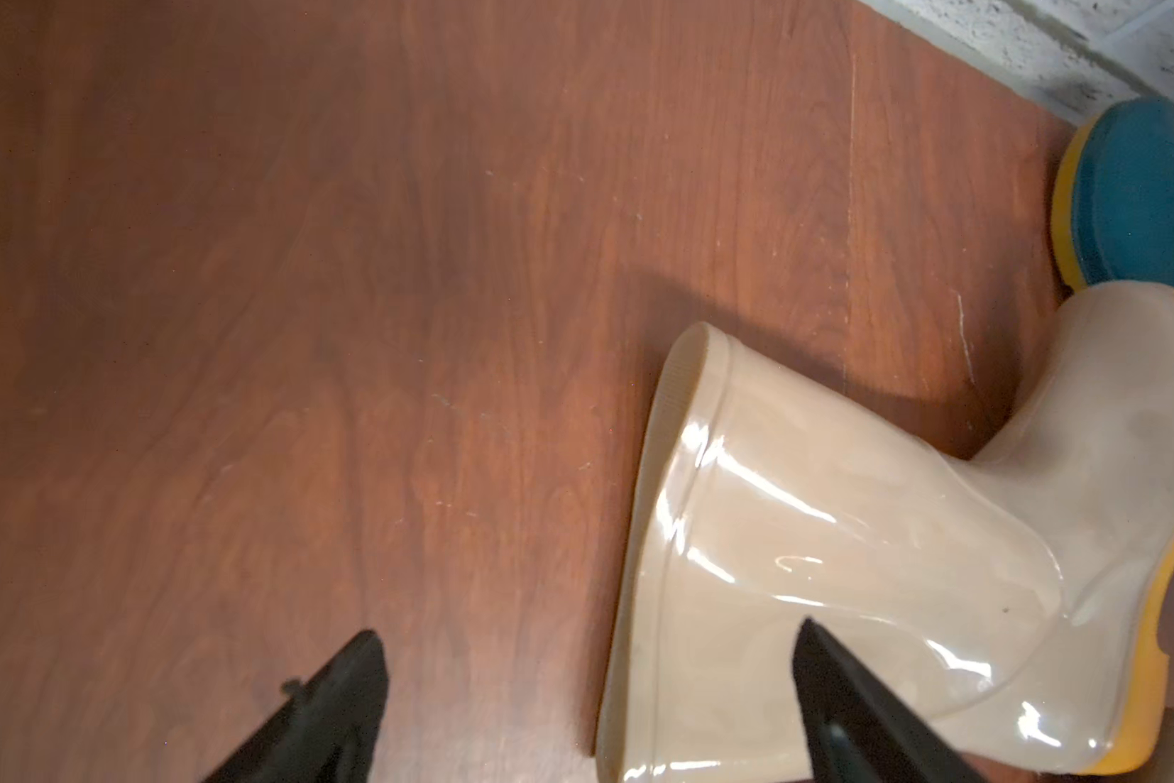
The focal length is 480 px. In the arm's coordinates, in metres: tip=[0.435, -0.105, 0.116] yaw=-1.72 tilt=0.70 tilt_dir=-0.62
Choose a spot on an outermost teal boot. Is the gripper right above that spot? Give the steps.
Outermost teal boot: at (1150, 219)
Where the gripper would land: (502, 544)
Error right in the image ≈ 0.396 m
Error up in the image ≈ 0.167 m
Image right, in the arm's axes = (cos(yaw), sin(yaw)) = (cos(-1.72), sin(-1.72)) = (-0.149, -0.989)
Image up, in the arm's axes = (-sin(yaw), cos(yaw)) = (0.989, -0.149)
Move = error right × image right + error up × image up = 0.396 × (-0.149, -0.989) + 0.167 × (0.989, -0.149) = (0.106, -0.417) m
Goal = tip + move = (0.435, -0.105) + (0.106, -0.417) = (0.541, -0.522) m
Length of the move = √(0.106² + (-0.417)²) = 0.430 m
Lined up (within 0.02 m)? 0.430 ≥ 0.02, so no
